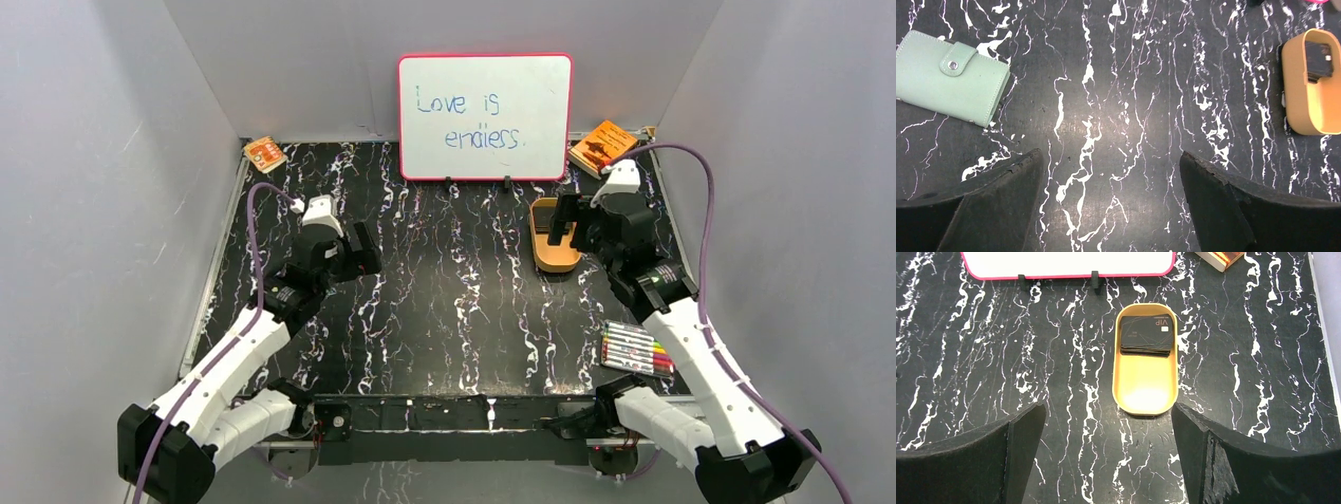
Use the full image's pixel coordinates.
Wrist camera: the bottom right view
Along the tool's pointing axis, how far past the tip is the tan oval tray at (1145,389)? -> 15.6 cm
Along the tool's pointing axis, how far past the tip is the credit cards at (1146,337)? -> 22.3 cm
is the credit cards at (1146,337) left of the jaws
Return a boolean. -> false
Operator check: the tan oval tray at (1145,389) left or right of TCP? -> right
